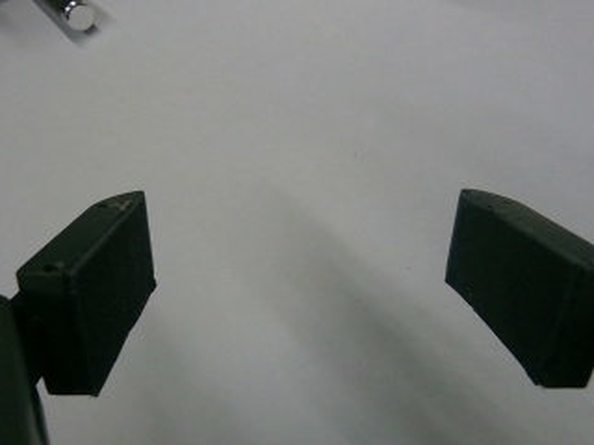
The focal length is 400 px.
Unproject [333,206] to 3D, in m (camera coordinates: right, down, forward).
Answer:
(0.015, -0.007, 0.174)

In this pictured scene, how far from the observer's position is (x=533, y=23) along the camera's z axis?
8.18 inches

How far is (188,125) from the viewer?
20.9 centimetres

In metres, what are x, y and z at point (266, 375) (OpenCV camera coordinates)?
(-0.011, 0.055, 0.145)

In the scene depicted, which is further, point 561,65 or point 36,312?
point 561,65

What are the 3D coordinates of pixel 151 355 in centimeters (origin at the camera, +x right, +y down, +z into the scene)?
(-5.7, 5.2, 15.4)

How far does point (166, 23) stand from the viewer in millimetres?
257

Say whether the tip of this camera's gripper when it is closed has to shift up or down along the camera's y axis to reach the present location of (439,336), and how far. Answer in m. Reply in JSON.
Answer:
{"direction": "down", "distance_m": 0.033}

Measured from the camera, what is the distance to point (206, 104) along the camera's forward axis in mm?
215

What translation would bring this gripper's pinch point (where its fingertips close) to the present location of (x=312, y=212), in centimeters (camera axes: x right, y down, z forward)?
(0.5, -1.1, 6.1)

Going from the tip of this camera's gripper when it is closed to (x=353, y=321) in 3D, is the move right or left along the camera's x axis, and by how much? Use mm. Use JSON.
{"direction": "right", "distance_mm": 19}

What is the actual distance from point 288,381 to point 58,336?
0.302 ft

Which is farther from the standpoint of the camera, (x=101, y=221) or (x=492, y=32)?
(x=492, y=32)

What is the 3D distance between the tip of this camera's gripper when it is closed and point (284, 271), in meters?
0.052

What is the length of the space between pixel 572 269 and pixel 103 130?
22.1 cm

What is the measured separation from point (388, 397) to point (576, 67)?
17.0cm

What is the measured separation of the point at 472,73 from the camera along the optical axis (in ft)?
0.650

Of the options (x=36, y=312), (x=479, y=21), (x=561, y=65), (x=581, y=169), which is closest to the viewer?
(x=36, y=312)

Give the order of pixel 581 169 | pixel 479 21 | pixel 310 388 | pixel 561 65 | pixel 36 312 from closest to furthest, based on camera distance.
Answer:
pixel 36 312 → pixel 310 388 → pixel 581 169 → pixel 561 65 → pixel 479 21

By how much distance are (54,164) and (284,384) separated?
0.559 feet

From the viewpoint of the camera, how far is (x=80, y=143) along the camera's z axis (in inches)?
8.48

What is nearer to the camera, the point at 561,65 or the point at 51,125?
the point at 561,65

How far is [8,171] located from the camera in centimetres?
21.5

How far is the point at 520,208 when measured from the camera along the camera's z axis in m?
0.093

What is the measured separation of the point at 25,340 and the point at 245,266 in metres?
0.104

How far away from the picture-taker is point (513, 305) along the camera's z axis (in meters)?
0.086

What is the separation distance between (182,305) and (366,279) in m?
0.074
